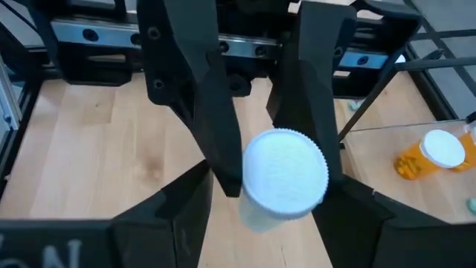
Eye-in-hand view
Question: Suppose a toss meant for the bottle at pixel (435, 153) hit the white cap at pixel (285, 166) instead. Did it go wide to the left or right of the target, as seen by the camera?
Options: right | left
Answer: left

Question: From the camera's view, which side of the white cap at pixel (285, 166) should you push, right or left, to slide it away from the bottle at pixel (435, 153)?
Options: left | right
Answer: right

